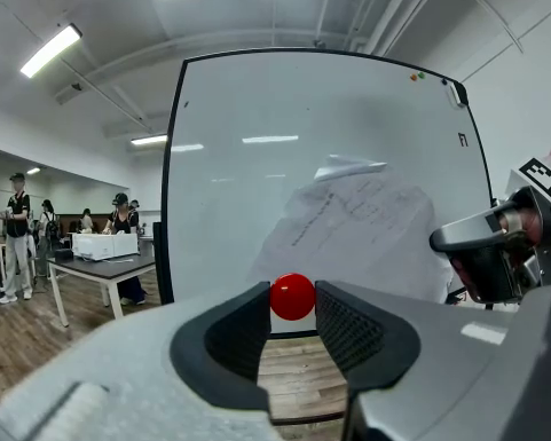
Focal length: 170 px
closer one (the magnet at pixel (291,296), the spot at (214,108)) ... magnet at pixel (291,296)
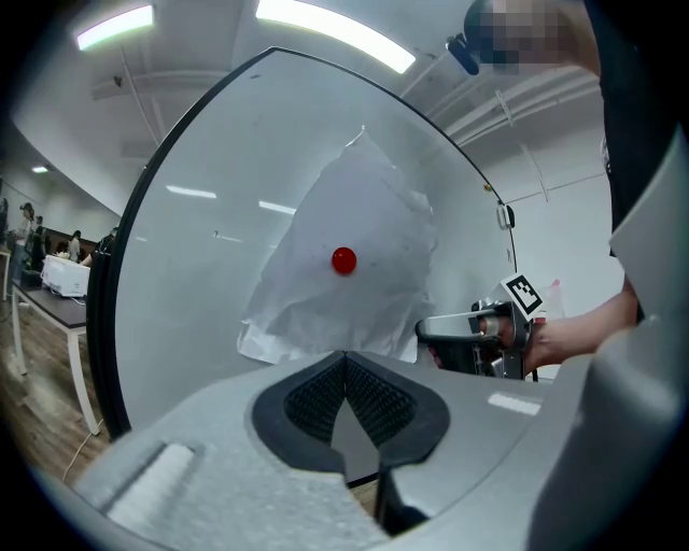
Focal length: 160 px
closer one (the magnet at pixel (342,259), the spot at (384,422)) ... spot at (384,422)
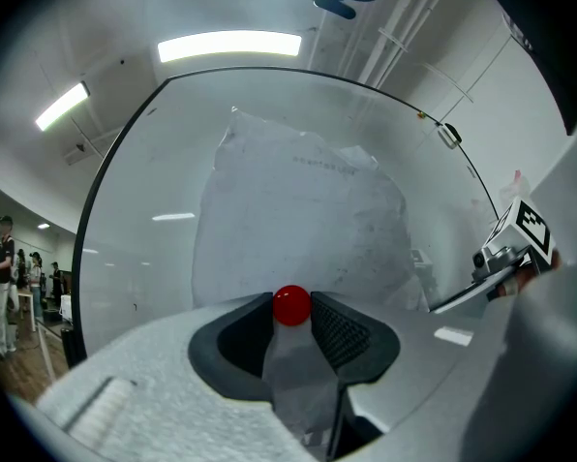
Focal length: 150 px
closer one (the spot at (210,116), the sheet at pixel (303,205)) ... sheet at pixel (303,205)
